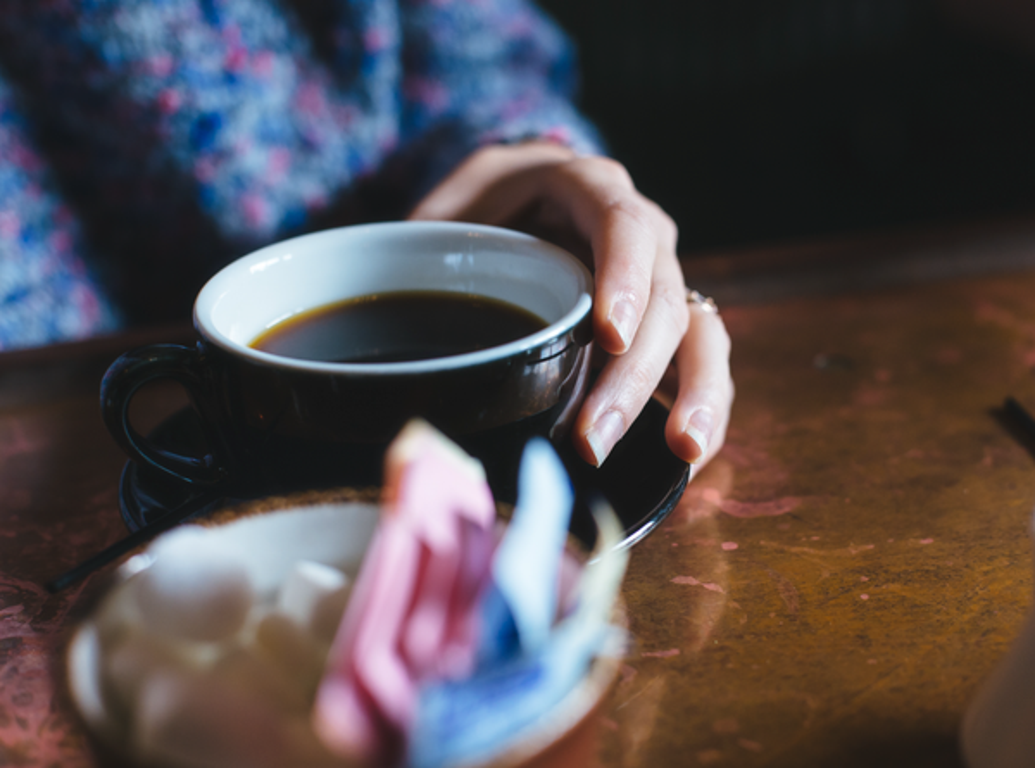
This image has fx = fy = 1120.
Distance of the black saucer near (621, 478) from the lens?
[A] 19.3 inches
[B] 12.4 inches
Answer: B
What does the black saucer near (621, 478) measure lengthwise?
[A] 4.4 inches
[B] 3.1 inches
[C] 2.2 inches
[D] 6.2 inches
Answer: D
